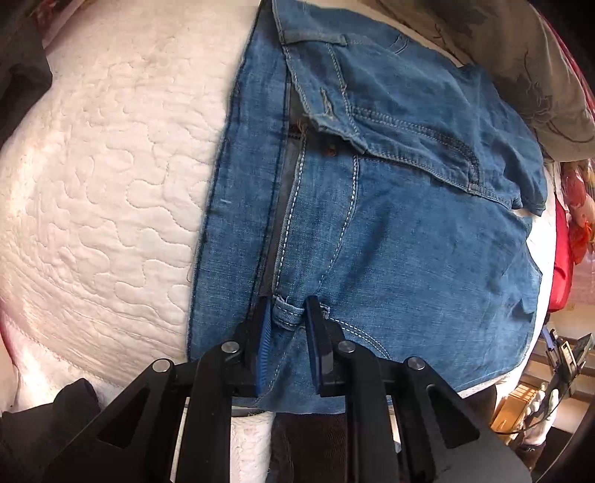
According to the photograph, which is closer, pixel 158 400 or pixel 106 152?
pixel 158 400

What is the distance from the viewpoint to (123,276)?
0.10 metres

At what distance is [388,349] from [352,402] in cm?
10.3

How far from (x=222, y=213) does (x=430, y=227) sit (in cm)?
14.1

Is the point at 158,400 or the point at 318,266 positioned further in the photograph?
the point at 318,266

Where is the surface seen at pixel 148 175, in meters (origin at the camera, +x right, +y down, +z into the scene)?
(-0.078, -0.038, 0.107)

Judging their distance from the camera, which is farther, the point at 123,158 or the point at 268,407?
the point at 268,407

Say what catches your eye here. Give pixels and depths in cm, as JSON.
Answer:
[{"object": "white quilted bed", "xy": [93, 193], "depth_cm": 9.9}]

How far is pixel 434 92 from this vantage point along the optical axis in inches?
5.35

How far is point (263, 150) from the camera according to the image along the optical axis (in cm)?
12.3

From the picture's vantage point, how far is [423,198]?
14.3 centimetres

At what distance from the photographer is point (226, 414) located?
1.95 inches

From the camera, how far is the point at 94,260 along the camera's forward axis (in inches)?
3.90

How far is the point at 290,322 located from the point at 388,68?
0.20 meters

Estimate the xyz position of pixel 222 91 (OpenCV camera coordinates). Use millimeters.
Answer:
(-40, -95, 115)

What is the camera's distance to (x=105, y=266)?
101mm

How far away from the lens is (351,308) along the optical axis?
5.13 inches

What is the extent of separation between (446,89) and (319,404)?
285 millimetres
